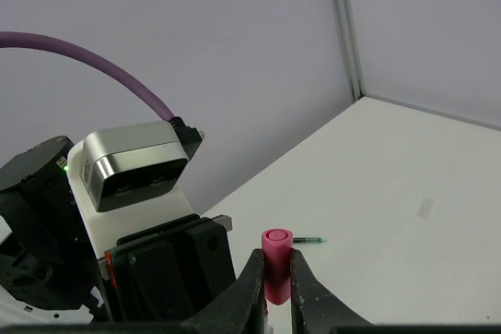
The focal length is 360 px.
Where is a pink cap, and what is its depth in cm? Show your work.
Pixel: (276, 240)
Endpoints: (277, 229), (277, 304)
Span in the image = 304 - 229 = 75 px
Real span ~ 3.0 cm
Depth = focal length * real span / span in the image = 360 * 3.0 / 75 = 14.4 cm
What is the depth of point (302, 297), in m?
0.10
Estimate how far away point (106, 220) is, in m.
0.18
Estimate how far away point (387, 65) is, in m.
0.85
